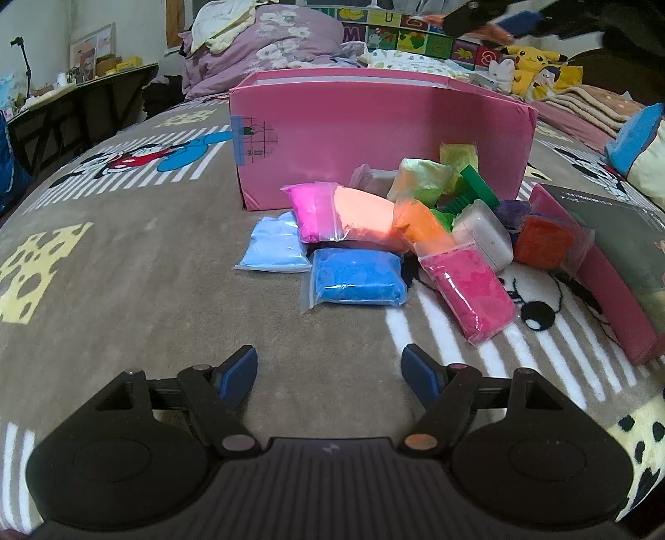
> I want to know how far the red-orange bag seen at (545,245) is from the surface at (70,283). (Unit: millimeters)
367 mm
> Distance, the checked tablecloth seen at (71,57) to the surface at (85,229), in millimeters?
I'd need a view that shows the checked tablecloth, and this one doesn't.
